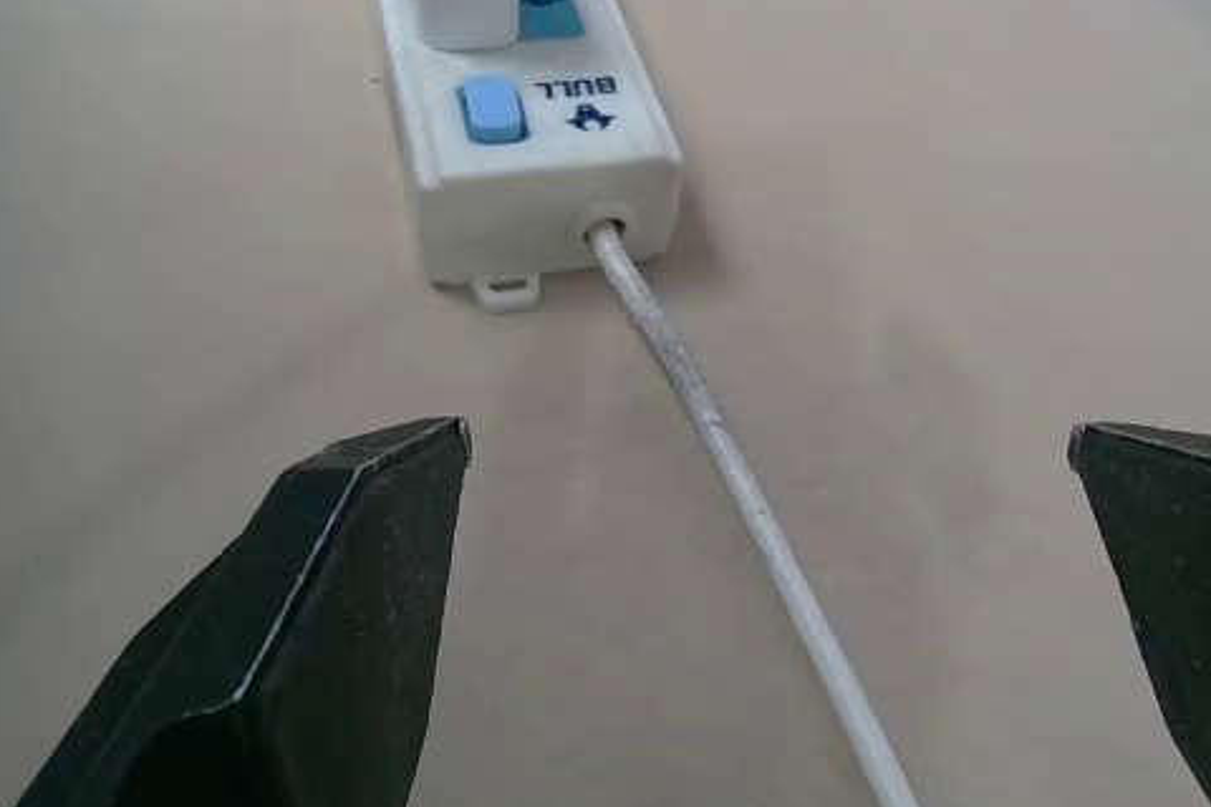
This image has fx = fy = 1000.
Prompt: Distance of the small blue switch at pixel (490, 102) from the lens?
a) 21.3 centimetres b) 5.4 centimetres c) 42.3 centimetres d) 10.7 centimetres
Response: a) 21.3 centimetres

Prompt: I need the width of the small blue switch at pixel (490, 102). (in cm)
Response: 1.3 centimetres

